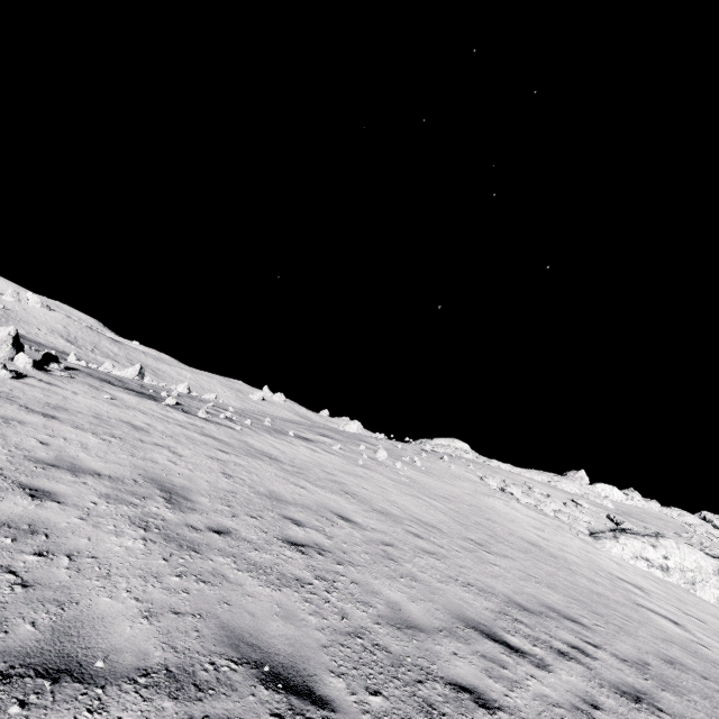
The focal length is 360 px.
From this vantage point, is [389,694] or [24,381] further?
[24,381]

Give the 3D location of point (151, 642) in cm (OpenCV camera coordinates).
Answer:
(-174, 235, 300)

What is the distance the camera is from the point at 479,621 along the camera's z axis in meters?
6.10

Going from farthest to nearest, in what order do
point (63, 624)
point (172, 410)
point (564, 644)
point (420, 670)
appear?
point (172, 410), point (564, 644), point (420, 670), point (63, 624)

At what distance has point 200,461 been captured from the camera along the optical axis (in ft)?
28.6

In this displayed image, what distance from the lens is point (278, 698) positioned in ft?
9.64

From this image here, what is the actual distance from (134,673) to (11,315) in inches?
3144

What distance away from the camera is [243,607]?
394 centimetres

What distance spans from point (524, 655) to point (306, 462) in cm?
908

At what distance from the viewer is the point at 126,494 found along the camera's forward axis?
18.1ft

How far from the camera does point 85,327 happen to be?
244 ft

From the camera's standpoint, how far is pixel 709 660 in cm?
989

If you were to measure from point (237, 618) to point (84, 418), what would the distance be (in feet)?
24.1

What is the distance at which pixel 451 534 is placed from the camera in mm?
11570

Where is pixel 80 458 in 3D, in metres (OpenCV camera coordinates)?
(-4.80, 1.71, 6.18)

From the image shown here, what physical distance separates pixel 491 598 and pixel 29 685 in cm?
763

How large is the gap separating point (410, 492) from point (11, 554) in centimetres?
1342

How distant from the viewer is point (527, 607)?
7883mm

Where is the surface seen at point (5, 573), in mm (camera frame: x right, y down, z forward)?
(-3077, 1858, 3121)

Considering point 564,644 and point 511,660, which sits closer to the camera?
point 511,660

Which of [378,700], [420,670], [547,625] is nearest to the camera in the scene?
[378,700]

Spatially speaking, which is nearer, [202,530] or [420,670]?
[420,670]

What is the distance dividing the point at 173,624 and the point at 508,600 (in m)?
7.23
